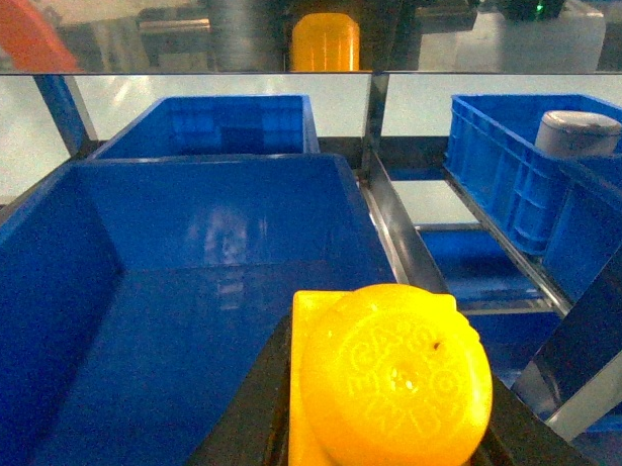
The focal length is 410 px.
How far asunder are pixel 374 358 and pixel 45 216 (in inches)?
18.94

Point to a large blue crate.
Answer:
[205, 164]

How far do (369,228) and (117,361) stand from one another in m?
0.33

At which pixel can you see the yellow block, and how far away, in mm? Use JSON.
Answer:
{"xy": [385, 377], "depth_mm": 62}

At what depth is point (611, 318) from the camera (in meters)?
0.21

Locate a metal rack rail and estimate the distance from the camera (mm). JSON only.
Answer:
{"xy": [396, 243], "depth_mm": 732}

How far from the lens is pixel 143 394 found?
43.1 centimetres

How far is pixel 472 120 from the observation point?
0.84 m

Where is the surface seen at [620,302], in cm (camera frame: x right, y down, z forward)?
(15.8, 3.6, 20.2)

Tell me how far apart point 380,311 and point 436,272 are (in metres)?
0.50

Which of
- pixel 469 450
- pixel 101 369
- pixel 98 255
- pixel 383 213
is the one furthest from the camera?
pixel 383 213

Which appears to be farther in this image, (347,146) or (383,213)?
(347,146)

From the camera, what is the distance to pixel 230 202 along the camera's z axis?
1.831ft

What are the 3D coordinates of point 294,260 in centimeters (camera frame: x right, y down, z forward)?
(-2.4, 4.1, 61.6)

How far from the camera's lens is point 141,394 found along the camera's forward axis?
43.1 cm

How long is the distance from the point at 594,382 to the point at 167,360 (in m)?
0.41

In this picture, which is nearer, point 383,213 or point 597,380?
point 597,380

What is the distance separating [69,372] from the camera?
17.47 inches

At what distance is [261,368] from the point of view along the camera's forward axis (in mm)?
74

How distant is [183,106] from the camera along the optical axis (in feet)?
3.05
